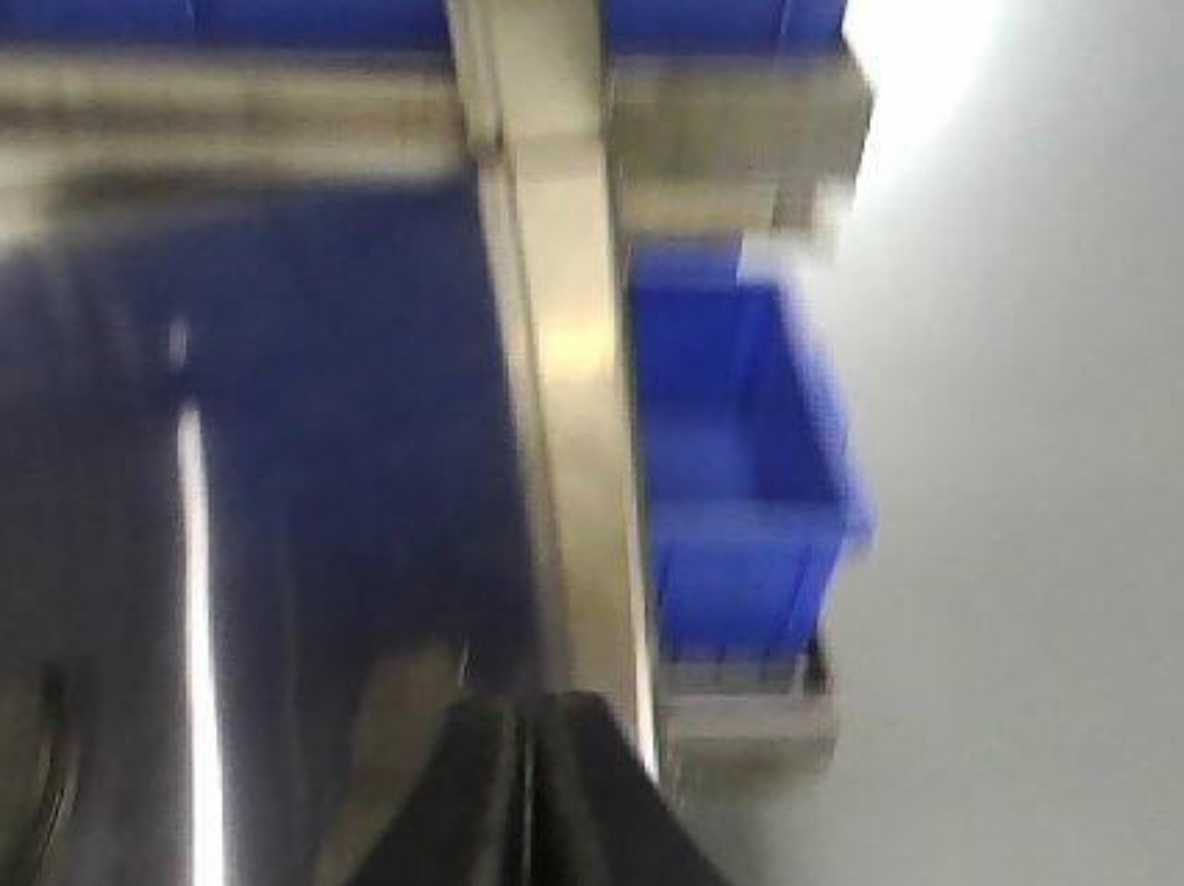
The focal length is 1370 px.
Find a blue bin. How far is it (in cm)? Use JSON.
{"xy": [768, 562], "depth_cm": 104.4}
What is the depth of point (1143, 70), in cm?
217.5
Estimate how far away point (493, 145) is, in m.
0.618
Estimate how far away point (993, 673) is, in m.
1.392
